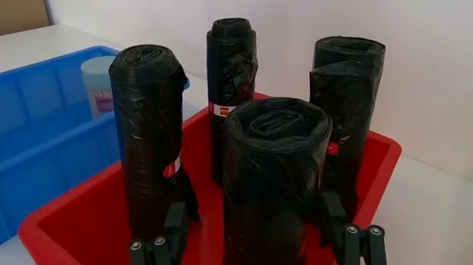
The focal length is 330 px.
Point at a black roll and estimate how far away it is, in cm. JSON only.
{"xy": [276, 137], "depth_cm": 13.2}
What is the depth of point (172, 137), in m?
0.204
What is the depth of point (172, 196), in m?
0.225
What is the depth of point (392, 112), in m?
0.378
